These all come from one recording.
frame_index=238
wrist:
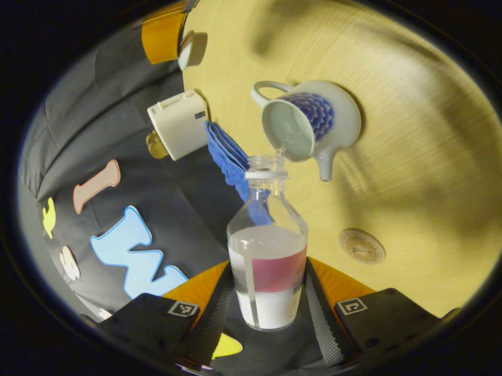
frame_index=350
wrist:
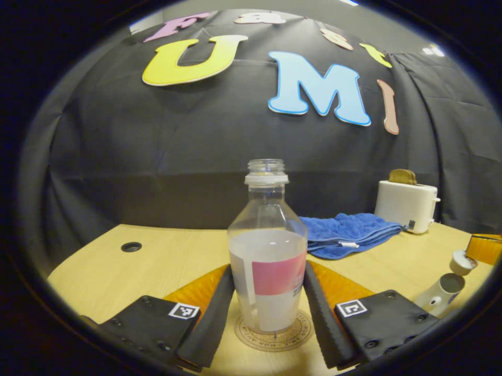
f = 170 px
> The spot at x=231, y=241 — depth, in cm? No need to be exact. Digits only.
11
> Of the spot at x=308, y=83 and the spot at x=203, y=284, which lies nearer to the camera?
spot at x=203, y=284
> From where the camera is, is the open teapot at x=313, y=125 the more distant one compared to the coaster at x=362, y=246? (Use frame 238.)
No
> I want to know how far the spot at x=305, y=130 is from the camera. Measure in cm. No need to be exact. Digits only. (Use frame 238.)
15
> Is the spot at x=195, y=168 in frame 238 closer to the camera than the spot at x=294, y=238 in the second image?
No
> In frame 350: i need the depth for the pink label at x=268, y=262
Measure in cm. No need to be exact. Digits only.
9
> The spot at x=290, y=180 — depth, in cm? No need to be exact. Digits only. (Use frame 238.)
31
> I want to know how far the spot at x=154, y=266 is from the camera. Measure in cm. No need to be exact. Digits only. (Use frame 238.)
44
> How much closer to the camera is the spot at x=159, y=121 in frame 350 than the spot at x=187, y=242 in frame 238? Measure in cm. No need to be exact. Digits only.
12
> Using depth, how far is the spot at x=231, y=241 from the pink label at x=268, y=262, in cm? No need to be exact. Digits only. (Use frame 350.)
3
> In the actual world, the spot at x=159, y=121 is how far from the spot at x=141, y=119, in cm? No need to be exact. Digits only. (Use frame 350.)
7
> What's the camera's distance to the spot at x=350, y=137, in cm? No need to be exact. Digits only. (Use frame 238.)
12
